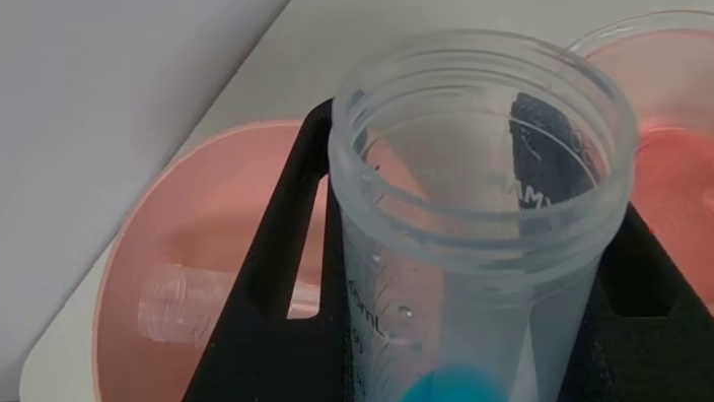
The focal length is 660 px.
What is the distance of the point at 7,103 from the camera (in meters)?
0.266

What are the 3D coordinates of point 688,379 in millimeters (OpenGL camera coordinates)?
(35, -19, -70)

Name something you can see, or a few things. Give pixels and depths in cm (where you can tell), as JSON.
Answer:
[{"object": "blue tube", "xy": [466, 257]}, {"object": "empty tube", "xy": [186, 302], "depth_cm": 27.8}]

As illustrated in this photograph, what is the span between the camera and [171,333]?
0.276m

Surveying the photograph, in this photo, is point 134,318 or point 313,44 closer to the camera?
point 134,318

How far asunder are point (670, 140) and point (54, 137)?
263mm

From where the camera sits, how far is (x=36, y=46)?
25.8 cm

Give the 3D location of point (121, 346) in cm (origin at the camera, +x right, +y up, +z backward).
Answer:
(-9.2, -5.7, -26.7)

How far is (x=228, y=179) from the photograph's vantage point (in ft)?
0.904

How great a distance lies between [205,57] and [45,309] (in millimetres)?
167

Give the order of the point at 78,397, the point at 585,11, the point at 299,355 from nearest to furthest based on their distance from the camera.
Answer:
the point at 299,355 < the point at 585,11 < the point at 78,397

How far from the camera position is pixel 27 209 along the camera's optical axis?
312 millimetres

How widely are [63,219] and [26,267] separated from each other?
31 mm

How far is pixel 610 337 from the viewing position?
75 millimetres

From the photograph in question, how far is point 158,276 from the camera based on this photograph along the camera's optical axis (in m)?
0.277

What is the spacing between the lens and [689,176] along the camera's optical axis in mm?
247

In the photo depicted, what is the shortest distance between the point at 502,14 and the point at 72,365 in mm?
297

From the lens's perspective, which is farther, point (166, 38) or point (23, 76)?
point (166, 38)
